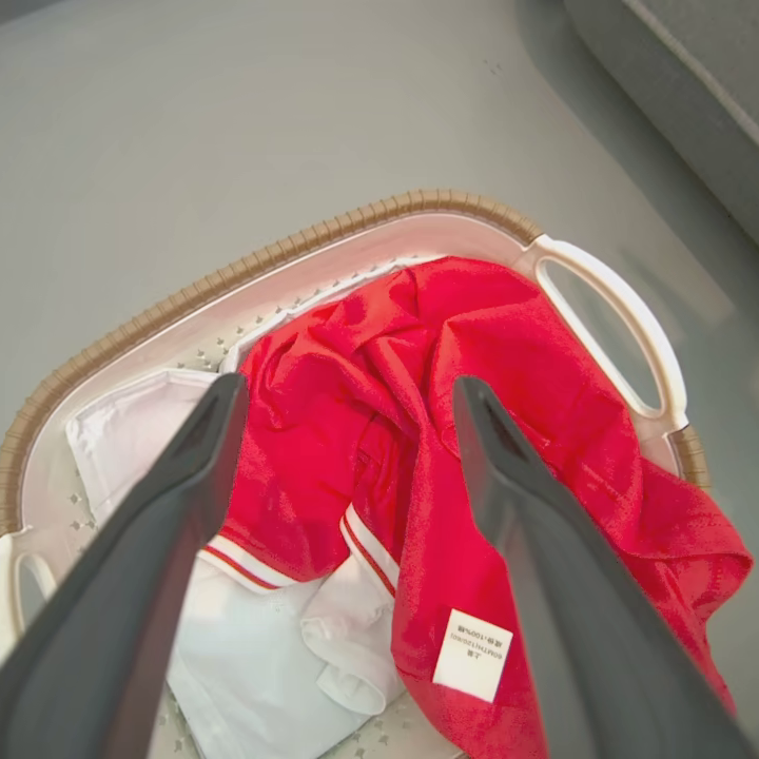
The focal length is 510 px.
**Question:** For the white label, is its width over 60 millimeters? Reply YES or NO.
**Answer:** NO

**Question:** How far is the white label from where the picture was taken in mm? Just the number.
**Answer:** 220

